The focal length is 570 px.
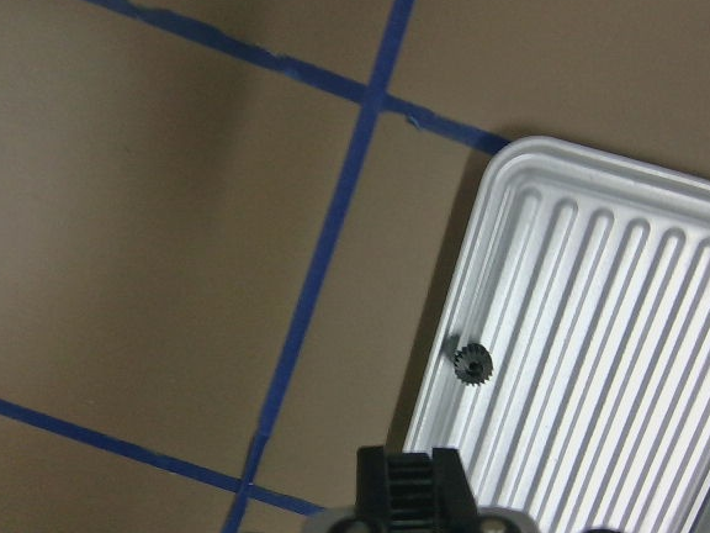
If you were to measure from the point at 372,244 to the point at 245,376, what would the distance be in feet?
0.352

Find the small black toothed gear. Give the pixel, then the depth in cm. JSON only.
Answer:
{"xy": [470, 362], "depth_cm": 31.4}

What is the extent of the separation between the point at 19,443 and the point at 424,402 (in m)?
0.248

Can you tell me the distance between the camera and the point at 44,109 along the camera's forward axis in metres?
0.306

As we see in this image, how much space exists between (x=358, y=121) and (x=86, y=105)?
0.142m

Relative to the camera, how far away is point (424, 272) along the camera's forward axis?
12.36 inches

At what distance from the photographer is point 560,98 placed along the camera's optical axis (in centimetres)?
29.0

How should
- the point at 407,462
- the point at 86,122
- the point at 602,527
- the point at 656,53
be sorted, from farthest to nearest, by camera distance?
the point at 602,527 > the point at 86,122 > the point at 656,53 > the point at 407,462

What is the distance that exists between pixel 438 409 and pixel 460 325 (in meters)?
0.052

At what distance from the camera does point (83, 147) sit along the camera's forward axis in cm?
30.9

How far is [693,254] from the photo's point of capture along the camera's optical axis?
11.82 inches

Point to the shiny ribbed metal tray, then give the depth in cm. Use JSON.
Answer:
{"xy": [512, 167], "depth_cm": 29.6}

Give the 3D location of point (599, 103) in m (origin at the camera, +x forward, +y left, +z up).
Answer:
(0.289, -0.124, 0.083)

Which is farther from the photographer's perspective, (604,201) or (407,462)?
(604,201)

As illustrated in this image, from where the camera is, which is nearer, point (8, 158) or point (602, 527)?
point (8, 158)

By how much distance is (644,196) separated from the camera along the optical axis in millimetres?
296

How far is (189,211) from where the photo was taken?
0.314 metres

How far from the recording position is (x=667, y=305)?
12.08 inches

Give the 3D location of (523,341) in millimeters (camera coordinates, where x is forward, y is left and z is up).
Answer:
(317, -94, -42)
